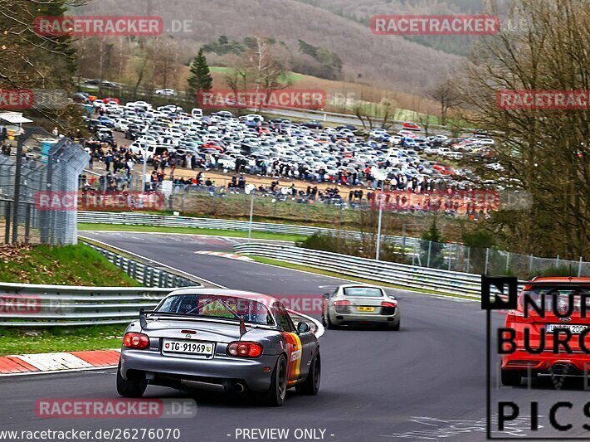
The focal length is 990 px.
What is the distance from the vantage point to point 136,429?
8.11 m

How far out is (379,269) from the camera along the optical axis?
45.4m

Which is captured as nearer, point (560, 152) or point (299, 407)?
point (299, 407)

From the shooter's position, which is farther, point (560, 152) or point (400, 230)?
point (400, 230)

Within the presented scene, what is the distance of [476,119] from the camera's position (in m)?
41.6

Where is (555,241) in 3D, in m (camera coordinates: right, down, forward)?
(10.70, 0.85, 41.00)

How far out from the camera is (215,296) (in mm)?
10707

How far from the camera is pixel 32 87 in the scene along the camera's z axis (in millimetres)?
24035

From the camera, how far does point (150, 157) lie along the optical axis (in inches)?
3070

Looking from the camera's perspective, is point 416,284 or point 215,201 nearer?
point 416,284

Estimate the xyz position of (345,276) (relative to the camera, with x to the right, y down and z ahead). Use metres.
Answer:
(2.38, 2.61, 46.79)

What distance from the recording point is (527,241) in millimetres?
41395

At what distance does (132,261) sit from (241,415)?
75.5 ft

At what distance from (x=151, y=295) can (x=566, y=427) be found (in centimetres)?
1403

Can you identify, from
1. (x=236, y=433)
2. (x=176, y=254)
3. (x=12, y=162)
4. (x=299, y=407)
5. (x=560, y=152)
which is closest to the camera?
(x=236, y=433)

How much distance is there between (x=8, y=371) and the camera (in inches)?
470

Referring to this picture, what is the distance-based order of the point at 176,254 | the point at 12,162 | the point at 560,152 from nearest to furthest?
the point at 12,162 → the point at 560,152 → the point at 176,254

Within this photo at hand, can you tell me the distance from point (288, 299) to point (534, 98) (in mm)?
14053

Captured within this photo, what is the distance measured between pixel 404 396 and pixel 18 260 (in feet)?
33.4

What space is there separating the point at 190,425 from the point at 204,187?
6314 cm

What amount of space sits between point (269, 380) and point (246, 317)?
932 mm

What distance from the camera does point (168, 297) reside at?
10.8 metres

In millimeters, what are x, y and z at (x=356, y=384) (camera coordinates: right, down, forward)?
(823, 2193, 13349)
